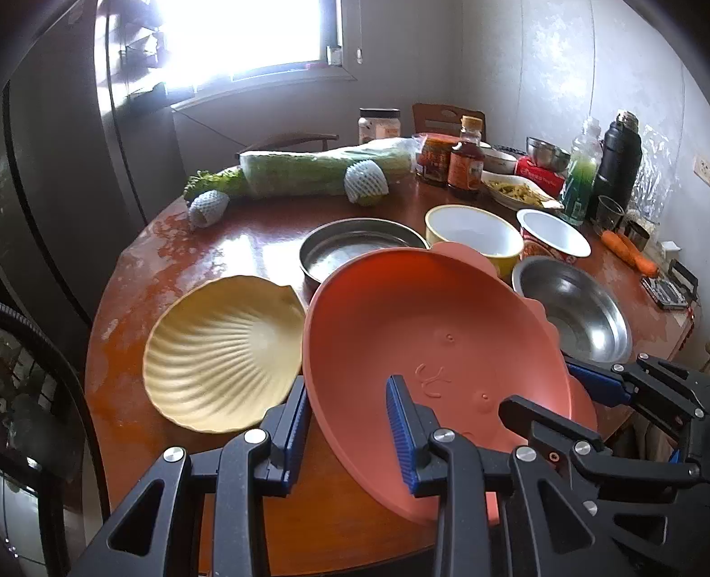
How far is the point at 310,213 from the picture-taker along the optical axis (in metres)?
0.400

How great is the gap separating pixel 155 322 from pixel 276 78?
131.4cm

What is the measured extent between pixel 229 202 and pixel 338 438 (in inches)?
17.55

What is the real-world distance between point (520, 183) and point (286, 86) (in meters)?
1.157

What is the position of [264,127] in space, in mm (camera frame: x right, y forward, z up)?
(-440, 1151, 807)

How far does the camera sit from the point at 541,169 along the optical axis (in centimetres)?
47.5

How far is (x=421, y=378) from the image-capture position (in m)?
0.137

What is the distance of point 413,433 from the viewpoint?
0.079 metres

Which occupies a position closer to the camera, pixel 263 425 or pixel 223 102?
pixel 263 425

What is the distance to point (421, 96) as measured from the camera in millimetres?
1238

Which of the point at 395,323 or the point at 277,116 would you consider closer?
the point at 395,323

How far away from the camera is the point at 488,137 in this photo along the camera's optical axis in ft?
3.882

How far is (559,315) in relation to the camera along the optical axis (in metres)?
0.239

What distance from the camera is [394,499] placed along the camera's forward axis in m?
0.077

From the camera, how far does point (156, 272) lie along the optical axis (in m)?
0.305

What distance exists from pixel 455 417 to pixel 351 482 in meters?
0.078

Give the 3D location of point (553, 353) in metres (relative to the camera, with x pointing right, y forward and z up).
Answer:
(0.110, 0.121, -0.033)

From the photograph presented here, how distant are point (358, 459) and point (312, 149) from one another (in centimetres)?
140.9

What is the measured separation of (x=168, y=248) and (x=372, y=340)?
367 mm

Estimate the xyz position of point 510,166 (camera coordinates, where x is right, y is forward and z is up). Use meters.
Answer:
(0.365, 0.536, 0.295)

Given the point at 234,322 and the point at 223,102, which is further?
the point at 223,102

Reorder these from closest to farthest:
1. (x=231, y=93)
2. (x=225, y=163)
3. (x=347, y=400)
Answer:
(x=347, y=400) → (x=231, y=93) → (x=225, y=163)

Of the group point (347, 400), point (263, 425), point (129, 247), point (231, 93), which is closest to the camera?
point (263, 425)
